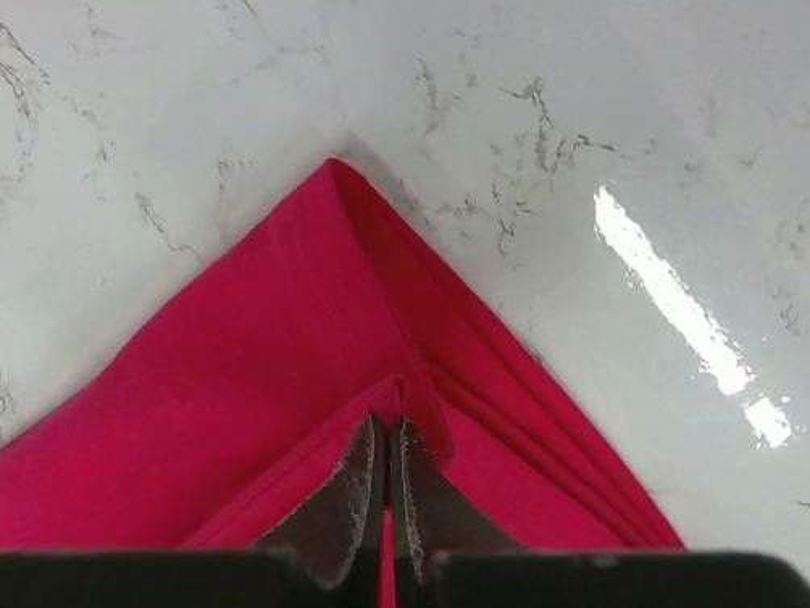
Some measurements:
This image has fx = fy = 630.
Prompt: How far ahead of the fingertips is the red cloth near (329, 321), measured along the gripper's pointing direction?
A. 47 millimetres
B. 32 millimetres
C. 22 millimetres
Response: A

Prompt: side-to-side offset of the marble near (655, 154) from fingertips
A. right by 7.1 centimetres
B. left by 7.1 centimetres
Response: A

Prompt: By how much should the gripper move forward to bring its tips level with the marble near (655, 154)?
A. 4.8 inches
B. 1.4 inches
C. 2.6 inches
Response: C

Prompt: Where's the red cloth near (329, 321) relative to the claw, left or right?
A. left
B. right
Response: A

